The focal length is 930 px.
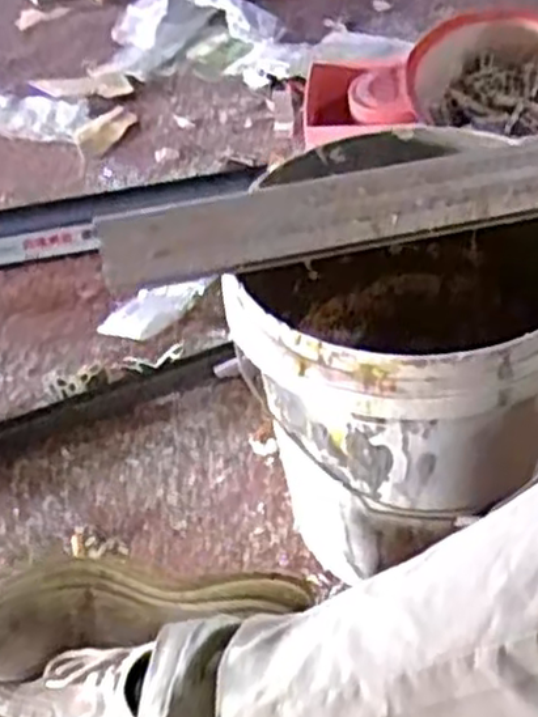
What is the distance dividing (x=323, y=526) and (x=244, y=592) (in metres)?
0.15

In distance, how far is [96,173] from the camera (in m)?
1.50

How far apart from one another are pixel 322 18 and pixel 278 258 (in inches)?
54.76

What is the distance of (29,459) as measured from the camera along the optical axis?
1.02m

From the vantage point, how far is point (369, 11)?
1904 mm

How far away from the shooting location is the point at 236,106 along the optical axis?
5.202 ft

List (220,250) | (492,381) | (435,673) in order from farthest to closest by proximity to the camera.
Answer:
1. (220,250)
2. (492,381)
3. (435,673)

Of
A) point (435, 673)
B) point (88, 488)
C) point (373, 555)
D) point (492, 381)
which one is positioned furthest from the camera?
point (88, 488)

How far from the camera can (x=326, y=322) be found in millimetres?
930

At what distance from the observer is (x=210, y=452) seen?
39.28 inches

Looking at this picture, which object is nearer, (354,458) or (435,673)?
(435,673)

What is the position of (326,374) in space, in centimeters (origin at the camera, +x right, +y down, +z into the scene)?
(4.0, 1.1, 61.8)

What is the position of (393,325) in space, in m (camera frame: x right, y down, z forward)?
(0.131, -0.034, 0.961)

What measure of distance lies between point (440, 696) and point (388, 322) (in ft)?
1.73

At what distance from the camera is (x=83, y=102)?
1675mm

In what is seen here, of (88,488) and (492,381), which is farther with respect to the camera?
(88,488)

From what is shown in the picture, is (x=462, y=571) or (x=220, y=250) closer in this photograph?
(x=462, y=571)

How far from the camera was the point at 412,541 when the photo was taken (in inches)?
29.74

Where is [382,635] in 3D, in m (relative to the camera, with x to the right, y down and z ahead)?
(0.064, 0.155, 0.510)

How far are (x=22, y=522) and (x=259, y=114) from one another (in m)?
0.88

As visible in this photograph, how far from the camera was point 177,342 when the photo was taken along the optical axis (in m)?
1.16

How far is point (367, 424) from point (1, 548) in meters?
0.46

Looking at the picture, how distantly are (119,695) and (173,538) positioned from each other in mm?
303
